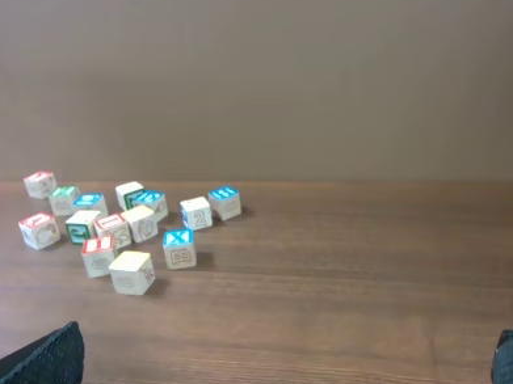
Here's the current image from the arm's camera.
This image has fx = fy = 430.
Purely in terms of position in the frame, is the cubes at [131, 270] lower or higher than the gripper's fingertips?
higher
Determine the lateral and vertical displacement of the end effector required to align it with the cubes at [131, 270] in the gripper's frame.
left by 14.8 centimetres, down by 15.9 centimetres
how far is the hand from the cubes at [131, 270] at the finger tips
33.8 centimetres
